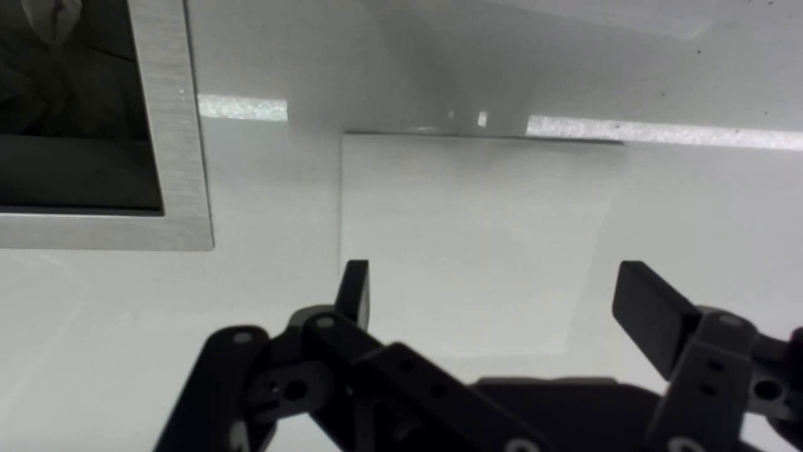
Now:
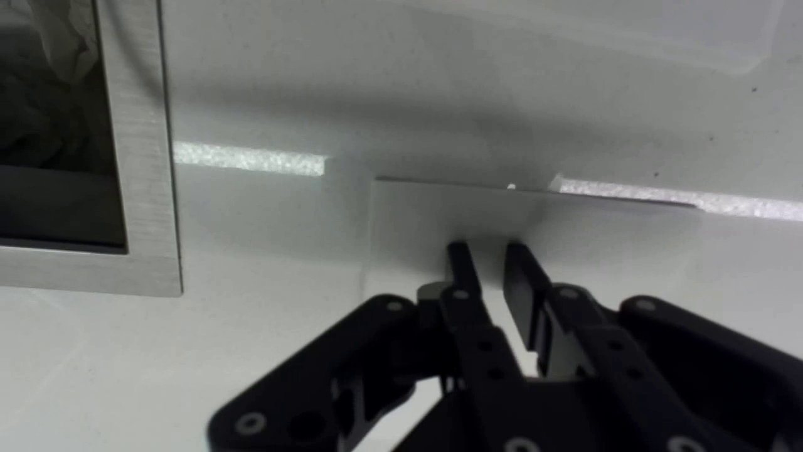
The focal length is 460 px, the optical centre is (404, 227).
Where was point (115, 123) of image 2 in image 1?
[148, 101]
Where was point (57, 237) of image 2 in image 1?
[97, 203]
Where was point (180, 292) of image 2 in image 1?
[212, 247]
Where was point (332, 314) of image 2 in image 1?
[345, 259]
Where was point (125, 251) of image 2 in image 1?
[162, 213]
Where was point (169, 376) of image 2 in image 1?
[204, 319]
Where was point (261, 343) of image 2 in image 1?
[284, 286]
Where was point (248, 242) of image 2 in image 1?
[271, 201]
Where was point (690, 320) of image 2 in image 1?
on the gripper
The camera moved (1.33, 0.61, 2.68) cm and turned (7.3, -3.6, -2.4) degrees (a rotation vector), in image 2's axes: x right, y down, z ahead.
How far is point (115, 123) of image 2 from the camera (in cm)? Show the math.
Match in image 1: (148, 101)
Lens distortion: small
Without the rotation = (148, 101) rotated by (-7.3, 3.6, 2.4) degrees = (195, 156)
Disparity in x = 195 - 115 = 80 px
Pixels from centre = 195 - 404 = -209 px
Depth = (focal length * move right - pixels from centre * move ahead) / disparity = (460 * 1.33 - (-209) * 2.68) / 80 = (611.8 - (-560.12)) / 80 = 1171.92 / 80 = 14.6 cm
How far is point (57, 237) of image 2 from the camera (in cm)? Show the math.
Match in image 1: (97, 203)
Lens distortion: small
Without the rotation = (97, 203) rotated by (-7.3, 3.6, 2.4) degrees = (137, 250)
Disparity in x = 137 - 57 = 80 px
Pixels from centre = 137 - 404 = -267 px
Depth = (focal length * move right - pixels from centre * move ahead) / disparity = (460 * 1.33 - (-267) * 2.68) / 80 = (611.8 - (-715.56)) / 80 = 1327.36 / 80 = 16.6 cm
